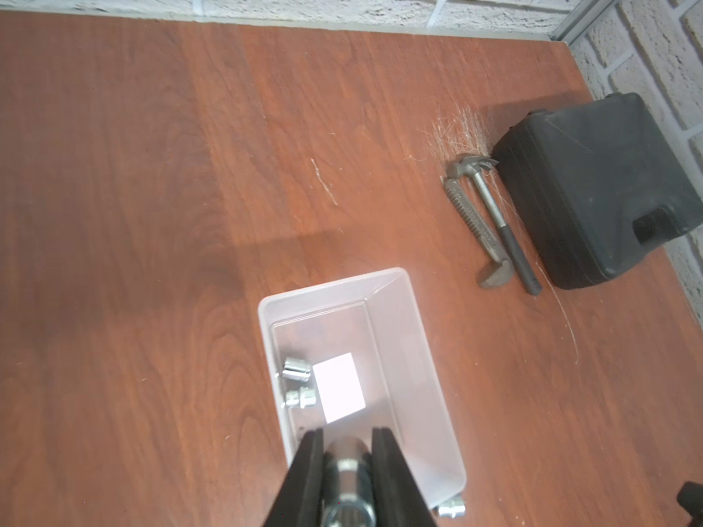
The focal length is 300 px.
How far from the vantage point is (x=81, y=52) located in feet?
0.923

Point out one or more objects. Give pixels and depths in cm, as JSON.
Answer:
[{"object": "grey wrench", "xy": [472, 224], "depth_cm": 34.3}, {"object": "held socket", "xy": [347, 478], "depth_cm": 6.8}, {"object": "hammer", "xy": [493, 207], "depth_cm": 35.2}, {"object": "white square", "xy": [339, 387], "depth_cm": 25.5}]

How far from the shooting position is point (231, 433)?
225 millimetres

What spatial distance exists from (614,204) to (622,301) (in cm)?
14.3

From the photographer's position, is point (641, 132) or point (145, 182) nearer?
point (145, 182)

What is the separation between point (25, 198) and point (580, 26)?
0.787 m

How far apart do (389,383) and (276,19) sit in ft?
1.349

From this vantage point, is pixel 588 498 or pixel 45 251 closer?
pixel 45 251

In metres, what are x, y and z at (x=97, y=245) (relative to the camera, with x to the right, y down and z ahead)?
(-0.202, -0.013, 0.233)

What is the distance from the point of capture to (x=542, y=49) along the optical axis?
1.656 feet

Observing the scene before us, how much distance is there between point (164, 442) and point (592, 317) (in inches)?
18.39

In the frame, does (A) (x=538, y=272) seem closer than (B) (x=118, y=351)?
No

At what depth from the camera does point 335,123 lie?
33.9cm

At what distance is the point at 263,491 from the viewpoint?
0.726 ft

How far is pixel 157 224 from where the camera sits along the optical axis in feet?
0.823

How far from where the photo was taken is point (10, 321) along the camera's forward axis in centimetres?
20.5

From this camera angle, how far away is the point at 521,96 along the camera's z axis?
0.451m

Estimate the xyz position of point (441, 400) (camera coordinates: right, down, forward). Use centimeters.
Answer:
(6.2, 8.9, 20.3)
